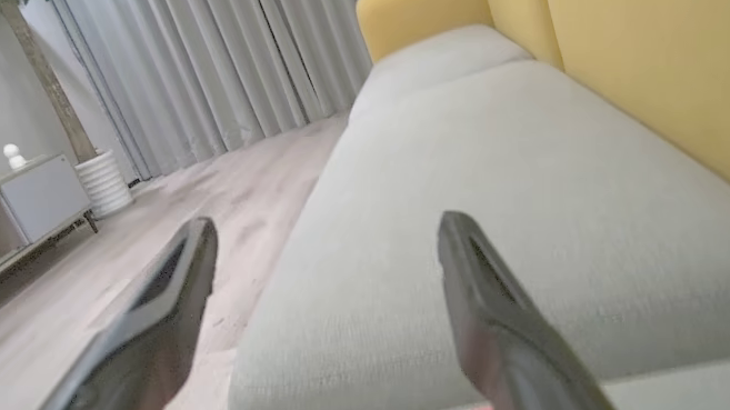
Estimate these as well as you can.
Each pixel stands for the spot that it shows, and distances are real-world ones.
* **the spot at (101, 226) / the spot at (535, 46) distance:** 8 ft
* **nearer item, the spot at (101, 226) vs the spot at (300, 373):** The spot at (300, 373)
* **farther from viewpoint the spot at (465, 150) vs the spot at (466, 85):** The spot at (466, 85)
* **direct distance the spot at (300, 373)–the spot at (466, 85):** 3 ft
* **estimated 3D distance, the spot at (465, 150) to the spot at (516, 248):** 1 ft
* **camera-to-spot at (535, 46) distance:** 5 ft
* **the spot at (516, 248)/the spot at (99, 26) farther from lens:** The spot at (99, 26)
